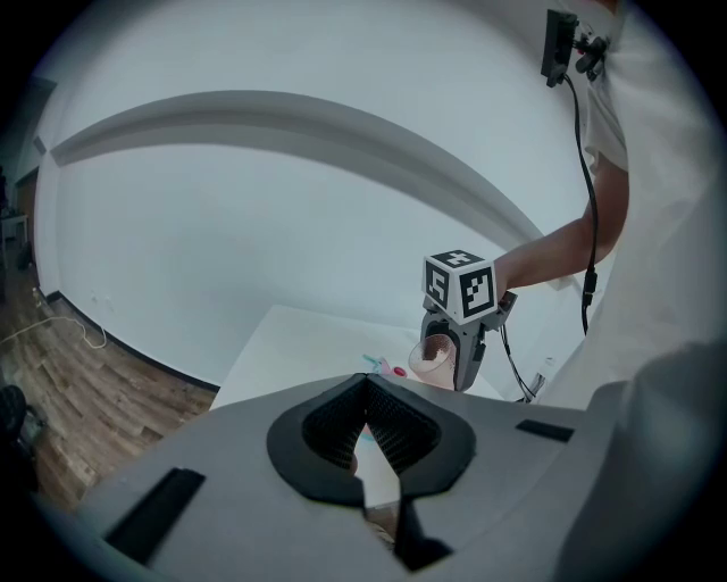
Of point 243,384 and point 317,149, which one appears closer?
point 243,384

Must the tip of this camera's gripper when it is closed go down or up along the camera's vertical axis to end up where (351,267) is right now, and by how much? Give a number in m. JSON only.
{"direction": "up", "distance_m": 0.151}

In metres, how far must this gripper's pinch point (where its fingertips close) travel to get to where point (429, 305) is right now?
0.166

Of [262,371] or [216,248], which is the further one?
[216,248]

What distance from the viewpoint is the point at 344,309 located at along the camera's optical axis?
0.759 metres

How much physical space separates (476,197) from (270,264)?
3.246ft

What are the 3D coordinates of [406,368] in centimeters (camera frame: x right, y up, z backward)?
(12.8, -24.9, -51.5)

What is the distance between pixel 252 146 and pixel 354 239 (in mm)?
565

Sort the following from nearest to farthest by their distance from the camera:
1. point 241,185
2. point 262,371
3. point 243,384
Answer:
point 243,384 < point 262,371 < point 241,185

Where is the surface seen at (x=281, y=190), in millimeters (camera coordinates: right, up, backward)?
(-322, 382, -558)

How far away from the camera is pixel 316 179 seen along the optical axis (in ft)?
1.866

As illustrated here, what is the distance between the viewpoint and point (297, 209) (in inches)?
23.34

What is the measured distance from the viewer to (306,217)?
610 millimetres

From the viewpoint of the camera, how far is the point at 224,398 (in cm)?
23.4

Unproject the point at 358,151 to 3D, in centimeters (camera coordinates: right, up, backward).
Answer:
(-3.0, 54.1, -55.9)

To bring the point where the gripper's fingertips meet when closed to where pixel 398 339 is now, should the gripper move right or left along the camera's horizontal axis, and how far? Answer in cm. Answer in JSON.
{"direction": "right", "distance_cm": 12.5}

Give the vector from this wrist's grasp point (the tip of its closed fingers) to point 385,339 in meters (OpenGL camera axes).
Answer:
(0.069, -0.137, -0.553)

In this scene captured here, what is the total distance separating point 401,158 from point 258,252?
69.4cm

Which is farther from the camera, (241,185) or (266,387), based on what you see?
(241,185)

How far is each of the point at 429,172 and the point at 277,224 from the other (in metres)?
0.665

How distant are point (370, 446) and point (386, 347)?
0.365 meters

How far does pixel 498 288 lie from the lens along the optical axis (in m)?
0.214

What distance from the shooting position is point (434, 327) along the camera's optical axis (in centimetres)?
27.4

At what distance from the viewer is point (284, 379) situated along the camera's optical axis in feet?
1.110

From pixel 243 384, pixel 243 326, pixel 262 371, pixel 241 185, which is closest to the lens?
pixel 243 384

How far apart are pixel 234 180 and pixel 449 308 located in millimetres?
823

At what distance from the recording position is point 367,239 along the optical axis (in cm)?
67.9
